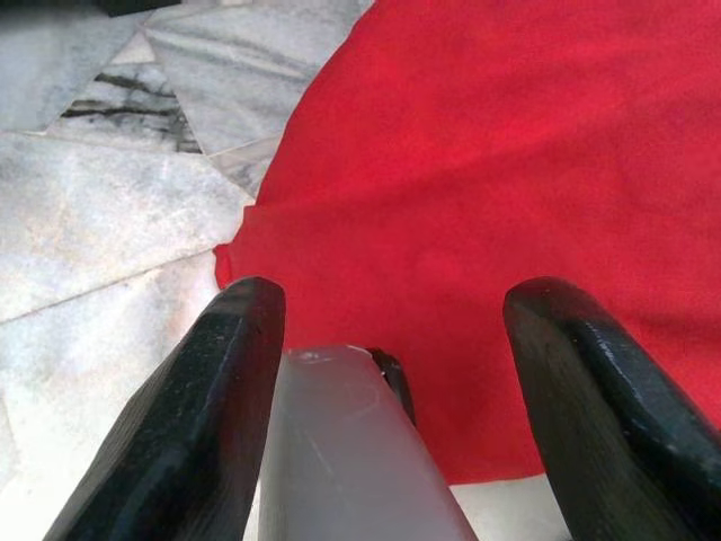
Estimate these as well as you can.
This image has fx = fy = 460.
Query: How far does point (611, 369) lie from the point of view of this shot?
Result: 0.063 metres
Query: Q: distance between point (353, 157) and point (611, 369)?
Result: 0.286 metres
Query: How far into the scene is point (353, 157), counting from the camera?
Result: 0.329 metres
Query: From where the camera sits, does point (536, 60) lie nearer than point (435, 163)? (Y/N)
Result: Y
